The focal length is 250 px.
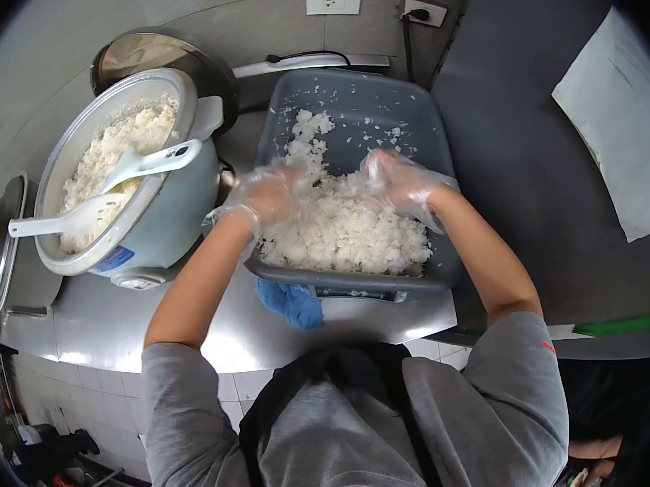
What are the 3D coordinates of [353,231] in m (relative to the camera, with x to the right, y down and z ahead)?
(0.050, -0.021, 0.444)

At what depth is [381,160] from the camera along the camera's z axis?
13.98 inches

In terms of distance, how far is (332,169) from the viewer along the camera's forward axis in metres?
0.56

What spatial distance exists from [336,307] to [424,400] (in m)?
0.31

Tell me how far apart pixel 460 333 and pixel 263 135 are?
673 mm

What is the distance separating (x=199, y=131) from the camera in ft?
1.10

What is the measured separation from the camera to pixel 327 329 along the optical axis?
1.553 feet

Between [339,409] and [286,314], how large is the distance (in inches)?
9.76

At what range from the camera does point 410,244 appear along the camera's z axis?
45.9 centimetres

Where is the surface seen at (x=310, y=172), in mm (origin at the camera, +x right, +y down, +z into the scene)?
(-33, -160, 541)

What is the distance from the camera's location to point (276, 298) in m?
0.45

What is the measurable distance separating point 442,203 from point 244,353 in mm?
461

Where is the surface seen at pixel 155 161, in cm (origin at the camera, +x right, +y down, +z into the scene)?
(-20.3, -10.1, 23.9)

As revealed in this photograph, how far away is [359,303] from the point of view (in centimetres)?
49.2

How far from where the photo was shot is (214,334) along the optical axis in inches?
18.48

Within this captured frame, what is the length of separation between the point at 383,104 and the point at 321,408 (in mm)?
657

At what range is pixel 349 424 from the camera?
19.7cm
